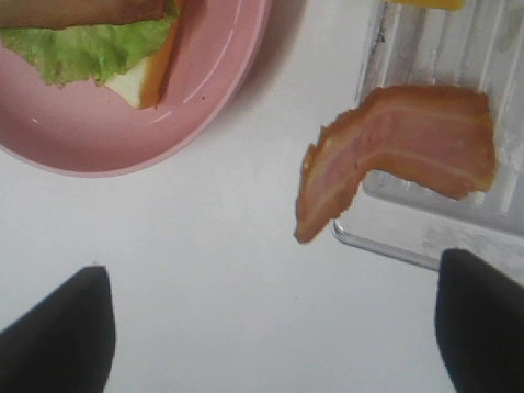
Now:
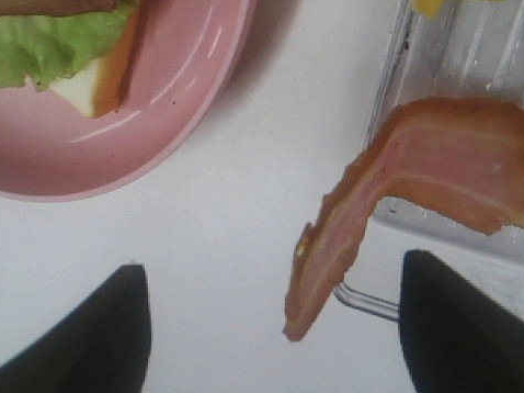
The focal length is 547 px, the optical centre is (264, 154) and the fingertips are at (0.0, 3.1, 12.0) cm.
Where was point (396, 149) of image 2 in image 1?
[380, 125]
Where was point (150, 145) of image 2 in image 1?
[182, 132]
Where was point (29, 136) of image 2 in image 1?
[84, 128]
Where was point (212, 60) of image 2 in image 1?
[234, 62]
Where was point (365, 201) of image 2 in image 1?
[356, 158]
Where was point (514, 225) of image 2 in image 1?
[478, 190]
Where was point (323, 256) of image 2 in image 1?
[323, 182]
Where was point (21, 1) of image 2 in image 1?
[88, 14]
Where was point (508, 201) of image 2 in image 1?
[471, 170]
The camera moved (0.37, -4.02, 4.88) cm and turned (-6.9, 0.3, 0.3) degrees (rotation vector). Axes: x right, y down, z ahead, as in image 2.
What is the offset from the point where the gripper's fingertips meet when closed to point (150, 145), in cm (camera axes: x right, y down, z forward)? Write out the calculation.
Match in image 1: (182, 132)
Lens distortion: small
Corrected for the turn = (182, 132) rotated by (6.9, -0.3, -0.3) degrees = (178, 66)
Shift in y = 66 - 145 = -79 px
Pixels from centre = 66 - 154 = -88 px
Depth = (focal length * move down - pixels from centre * move ahead) / shift = (547 * (-4.02) - (-88) * 4.88) / (-79) = (-2198.94 - (-429.44)) / (-79) = -1769.5 / (-79) = 22.4 cm
Right of the camera = (x - centre x) * depth / focal length = (150 - 264) * 22.4 / 547 = -4.7 cm
Down from the camera = (y - centre y) * depth / focal length = (145 - 154) * 22.4 / 547 = -0.4 cm
From the fingertips = (right, down, depth) - fingertips = (-4.7, -0.4, 22.4) - (0.0, 3.1, 12.0) = (-4.7, -3.5, 10.4) cm
Between the fingers? no
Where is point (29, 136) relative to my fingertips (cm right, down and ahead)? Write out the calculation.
Match in image 1: (84, 128)
Lens distortion: small
Corrected for the turn = (84, 128) rotated by (6.9, -0.3, -0.3) degrees = (78, 62)
Shift in y = 62 - 136 = -74 px
Pixels from centre = 62 - 154 = -92 px
Depth = (focal length * move down - pixels from centre * move ahead) / shift = (547 * (-4.02) - (-92) * 4.88) / (-74) = (-2198.94 - (-448.96)) / (-74) = -1749.98 / (-74) = 23.6 cm
Right of the camera = (x - centre x) * depth / focal length = (29 - 264) * 23.6 / 547 = -10.1 cm
Down from the camera = (y - centre y) * depth / focal length = (136 - 154) * 23.6 / 547 = -0.8 cm
From the fingertips = (right, down, depth) - fingertips = (-10.1, -0.8, 23.6) - (0.0, 3.1, 12.0) = (-10.1, -3.9, 11.6) cm
Between the fingers? no
